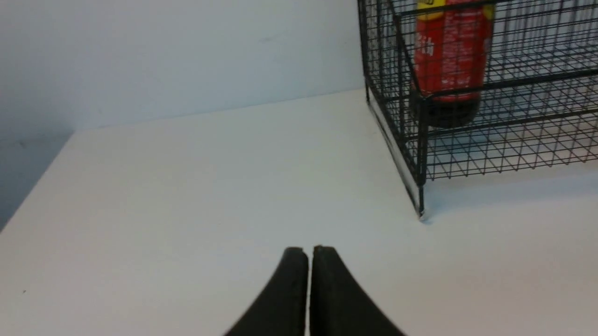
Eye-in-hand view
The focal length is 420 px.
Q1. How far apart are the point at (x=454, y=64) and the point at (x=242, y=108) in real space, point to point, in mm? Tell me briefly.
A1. 312 millimeters

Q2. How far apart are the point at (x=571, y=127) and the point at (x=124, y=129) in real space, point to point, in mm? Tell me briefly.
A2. 534 millimeters

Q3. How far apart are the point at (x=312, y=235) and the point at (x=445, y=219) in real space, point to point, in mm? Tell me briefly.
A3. 113 millimeters

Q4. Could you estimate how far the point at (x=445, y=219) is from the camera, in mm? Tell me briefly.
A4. It's about 355 millimeters away.

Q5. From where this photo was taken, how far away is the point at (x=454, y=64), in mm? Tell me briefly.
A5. Somewhere near 347 millimeters.

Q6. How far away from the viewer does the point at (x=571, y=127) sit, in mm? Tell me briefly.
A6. Roughly 446 millimeters from the viewpoint.

